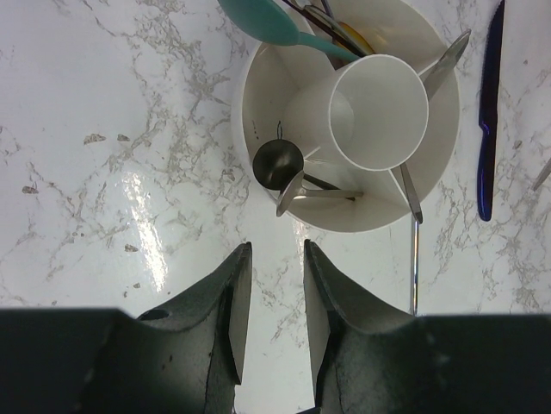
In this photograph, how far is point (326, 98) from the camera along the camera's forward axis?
0.18 meters

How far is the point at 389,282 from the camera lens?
350 millimetres

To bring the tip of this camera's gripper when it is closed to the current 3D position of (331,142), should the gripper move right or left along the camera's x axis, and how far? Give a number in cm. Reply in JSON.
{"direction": "right", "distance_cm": 2.9}

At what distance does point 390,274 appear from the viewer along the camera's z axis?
348 mm

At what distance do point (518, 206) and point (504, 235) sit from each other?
0.04m

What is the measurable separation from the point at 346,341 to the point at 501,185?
379 millimetres

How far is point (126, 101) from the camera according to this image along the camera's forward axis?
260 mm

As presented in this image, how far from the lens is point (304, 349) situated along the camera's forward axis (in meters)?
0.34

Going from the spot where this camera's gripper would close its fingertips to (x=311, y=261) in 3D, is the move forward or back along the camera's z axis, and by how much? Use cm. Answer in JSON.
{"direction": "back", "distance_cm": 2.6}

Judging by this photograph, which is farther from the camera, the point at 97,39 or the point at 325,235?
the point at 325,235

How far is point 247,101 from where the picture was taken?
27.4 cm

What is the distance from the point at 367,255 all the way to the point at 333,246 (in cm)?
3.8

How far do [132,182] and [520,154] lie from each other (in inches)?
15.37

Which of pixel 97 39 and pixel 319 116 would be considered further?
pixel 97 39

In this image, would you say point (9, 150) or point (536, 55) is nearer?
point (9, 150)

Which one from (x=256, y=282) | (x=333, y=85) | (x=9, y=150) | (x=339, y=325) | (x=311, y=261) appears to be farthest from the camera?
(x=256, y=282)

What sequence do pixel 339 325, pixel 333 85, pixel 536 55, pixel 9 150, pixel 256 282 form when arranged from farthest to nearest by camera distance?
pixel 536 55, pixel 256 282, pixel 9 150, pixel 333 85, pixel 339 325

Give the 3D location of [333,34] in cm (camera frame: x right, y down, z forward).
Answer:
(3.2, -10.7, 20.6)

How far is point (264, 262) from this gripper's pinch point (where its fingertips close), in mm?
167

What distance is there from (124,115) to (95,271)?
0.13 metres

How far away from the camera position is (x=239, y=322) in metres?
0.11

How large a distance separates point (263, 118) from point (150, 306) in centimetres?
18.8

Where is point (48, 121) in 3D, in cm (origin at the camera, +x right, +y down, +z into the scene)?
(-17.4, -6.5, 25.0)

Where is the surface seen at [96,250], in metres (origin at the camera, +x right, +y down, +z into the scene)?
(-0.151, 0.035, 0.275)

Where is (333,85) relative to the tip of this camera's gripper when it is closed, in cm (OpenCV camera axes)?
(2.9, -8.3, 2.7)

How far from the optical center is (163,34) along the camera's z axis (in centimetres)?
25.8

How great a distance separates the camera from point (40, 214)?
260 millimetres
